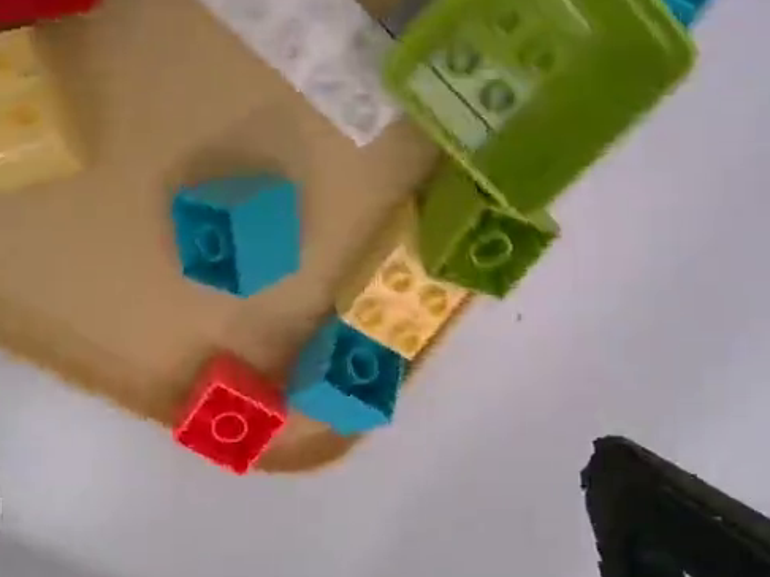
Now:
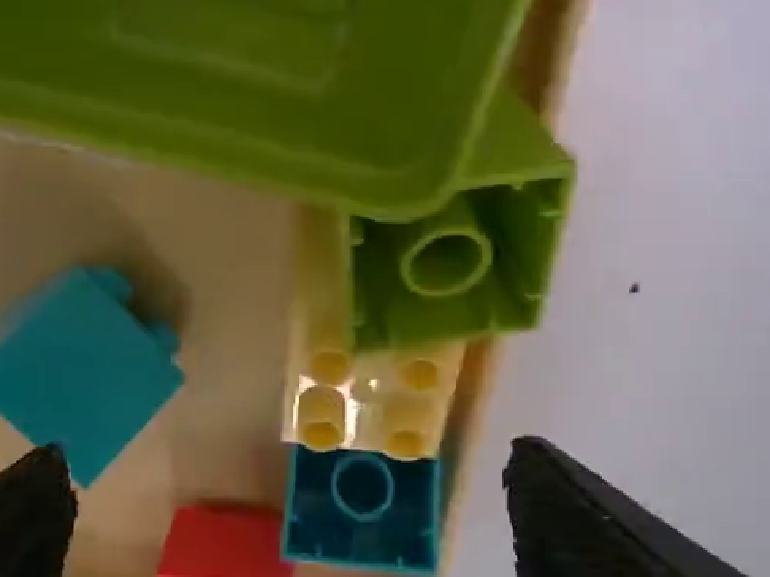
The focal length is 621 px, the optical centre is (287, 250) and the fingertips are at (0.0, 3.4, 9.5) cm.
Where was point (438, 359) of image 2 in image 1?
[450, 300]
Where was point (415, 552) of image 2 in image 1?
[380, 409]
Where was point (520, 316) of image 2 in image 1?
[496, 292]
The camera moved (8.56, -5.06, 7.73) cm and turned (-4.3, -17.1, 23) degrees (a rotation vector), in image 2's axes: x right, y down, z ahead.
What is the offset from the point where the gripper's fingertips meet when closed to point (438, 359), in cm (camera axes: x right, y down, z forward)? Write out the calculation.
Match in image 1: (450, 300)
Lens distortion: small
With the camera's turn undone = (450, 300) rotated by (4.3, 17.1, -23) degrees = (665, 140)
Parallax in x = 665 - 438 = 227 px
Pixels from centre = 665 - 287 = 378 px
Depth = (focal length × move right - pixels from centre × move ahead) / parallax = (621 × 8.56 - 378 × 7.73) / 227 = (5315.76 - 2921.94) / 227 = 2393.82 / 227 = 10.5 cm
Right of the camera = (x - centre x) × depth / focal length = (438 - 287) × 10.5 / 621 = 2.6 cm
Down from the camera = (y - centre y) × depth / focal length = (359 - 250) × 10.5 / 621 = 1.8 cm
From the fingertips = (right, down, depth) - fingertips = (2.6, 1.8, 10.5) - (0.0, 3.4, 9.5) = (2.6, -1.6, 1.0) cm
Would closing now pinch that exact spot? no
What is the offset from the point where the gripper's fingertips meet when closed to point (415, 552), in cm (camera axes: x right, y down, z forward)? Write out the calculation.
Match in image 1: (380, 409)
Lens distortion: small
With the camera's turn undone = (380, 409) rotated by (4.3, 17.1, -23) degrees = (630, 283)
Parallax in y = 283 - 552 = -269 px
Pixels from centre = 283 - 250 = 33 px
Depth = (focal length × move down - pixels from centre × move ahead) / parallax = (621 × (-5.06) - 33 × 7.73) / (-269) = (-3142.26 - 255.09) / (-269) = -3397.35 / (-269) = 12.6 cm
Right of the camera = (x - centre x) × depth / focal length = (415 - 287) × 12.6 / 621 = 2.6 cm
Down from the camera = (y - centre y) × depth / focal length = (552 - 250) × 12.6 / 621 = 6.1 cm
From the fingertips = (right, down, depth) - fingertips = (2.6, 6.1, 12.6) - (0.0, 3.4, 9.5) = (2.6, 2.7, 3.1) cm
Would closing now pinch that exact spot? no
